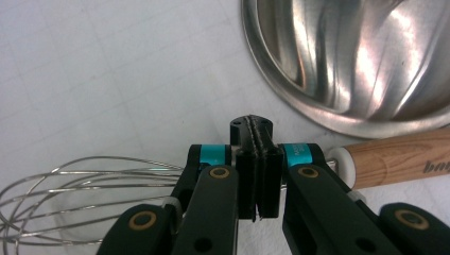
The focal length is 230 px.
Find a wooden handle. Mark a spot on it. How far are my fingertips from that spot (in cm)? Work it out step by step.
Where the fingertips would meet: pixel (243, 140), depth ≈ 11.2 cm
Wooden handle: pixel (396, 159), depth ≈ 10.4 cm
Ahead = object depth - fingertip depth = 10.4 - 11.2 = -0.8 cm
Right of the fingertips ≈ 6.9 cm
Down from the fingertips ≈ 0.8 cm
Distance = sqrt(ahead^2 + right^2 + down^2) = sqrt((-0.8)^2 + 6.9^2 + 0.8^2) = 7.0 cm
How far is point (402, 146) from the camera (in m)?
0.105
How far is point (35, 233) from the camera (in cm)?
12.1
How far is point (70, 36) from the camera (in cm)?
13.0
